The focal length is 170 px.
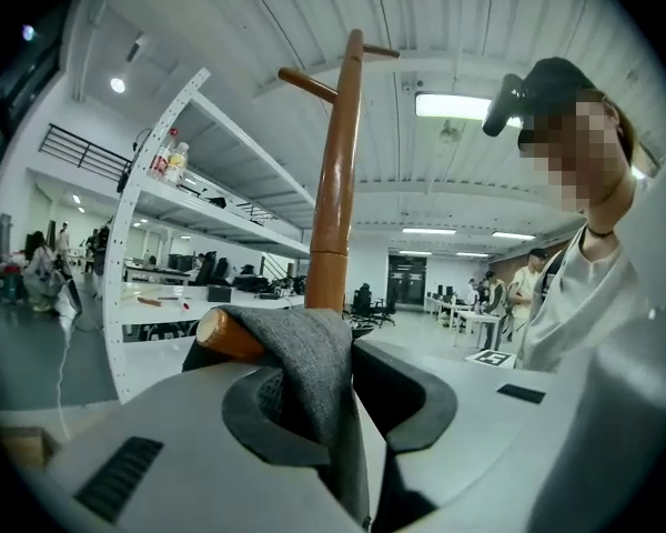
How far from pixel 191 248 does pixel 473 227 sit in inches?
344.99

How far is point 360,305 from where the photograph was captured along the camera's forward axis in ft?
16.15

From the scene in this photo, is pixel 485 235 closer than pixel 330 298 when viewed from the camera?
No

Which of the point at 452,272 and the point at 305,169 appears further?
the point at 452,272

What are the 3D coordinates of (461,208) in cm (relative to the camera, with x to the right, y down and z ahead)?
(270.9, -122.6, 289.9)

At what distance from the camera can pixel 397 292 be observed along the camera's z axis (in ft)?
17.91

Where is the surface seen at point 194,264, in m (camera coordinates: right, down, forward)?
(-4.168, -0.027, 4.259)

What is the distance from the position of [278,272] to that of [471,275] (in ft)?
20.27

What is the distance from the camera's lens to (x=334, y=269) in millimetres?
135

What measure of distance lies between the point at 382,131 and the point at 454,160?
3.642 feet

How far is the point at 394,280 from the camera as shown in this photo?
18.593 ft

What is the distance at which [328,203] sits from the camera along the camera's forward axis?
13.4cm

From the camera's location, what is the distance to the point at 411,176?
232.3 cm

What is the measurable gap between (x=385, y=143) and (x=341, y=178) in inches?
90.64

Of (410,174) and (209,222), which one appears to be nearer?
(209,222)

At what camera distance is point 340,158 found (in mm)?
130

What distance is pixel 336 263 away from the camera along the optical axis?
0.437 ft

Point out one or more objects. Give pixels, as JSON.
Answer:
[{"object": "short wooden peg", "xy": [222, 331]}]
